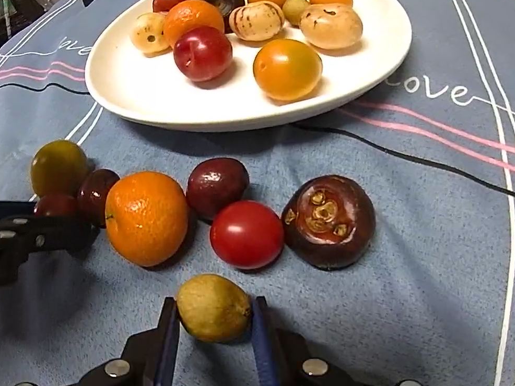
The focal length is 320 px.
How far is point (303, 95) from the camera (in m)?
0.169
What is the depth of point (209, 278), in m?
0.114
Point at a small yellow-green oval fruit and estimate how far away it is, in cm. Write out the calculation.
Position in the image: (214, 316)
Edges: (178, 306), (251, 310)
Span in pixels = √((251 - 178)² + (310 - 306)²) = 73 px
Physical span ≈ 2.6 cm
Depth = focal length · physical span / span in pixels = 320 · 2.6 / 73 = 11.4 cm
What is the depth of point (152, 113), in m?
0.203
